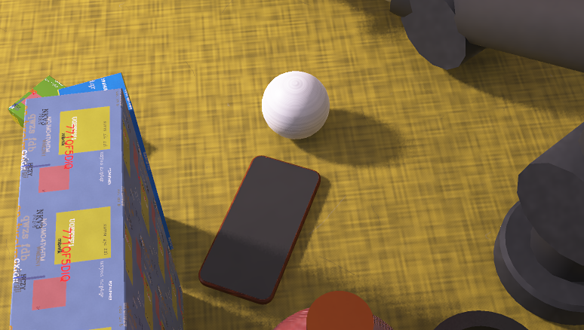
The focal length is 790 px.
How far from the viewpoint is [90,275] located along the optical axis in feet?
1.307

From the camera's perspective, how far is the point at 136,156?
49.5 centimetres

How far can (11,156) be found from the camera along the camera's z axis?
2.580 ft

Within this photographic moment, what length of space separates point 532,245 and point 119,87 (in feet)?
1.213

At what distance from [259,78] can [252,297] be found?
0.844ft

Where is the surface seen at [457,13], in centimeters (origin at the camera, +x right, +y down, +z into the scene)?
(15.6, -14.3, 74.5)

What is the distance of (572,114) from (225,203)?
36.5cm

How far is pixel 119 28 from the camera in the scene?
88.4cm

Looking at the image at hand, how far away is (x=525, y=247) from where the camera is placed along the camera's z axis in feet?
2.235

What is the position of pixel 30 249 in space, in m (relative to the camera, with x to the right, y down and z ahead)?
(-0.135, 0.044, 0.407)

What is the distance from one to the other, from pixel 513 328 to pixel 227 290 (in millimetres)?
242

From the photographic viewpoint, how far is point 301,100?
0.742 m

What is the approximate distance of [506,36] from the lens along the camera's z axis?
0.653 meters

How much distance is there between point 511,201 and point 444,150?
3.28 inches

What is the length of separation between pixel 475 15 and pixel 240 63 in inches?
10.45

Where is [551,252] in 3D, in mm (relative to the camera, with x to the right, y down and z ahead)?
(213, 72, 649)

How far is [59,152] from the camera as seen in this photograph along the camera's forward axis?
442mm

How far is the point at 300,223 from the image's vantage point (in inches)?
28.69
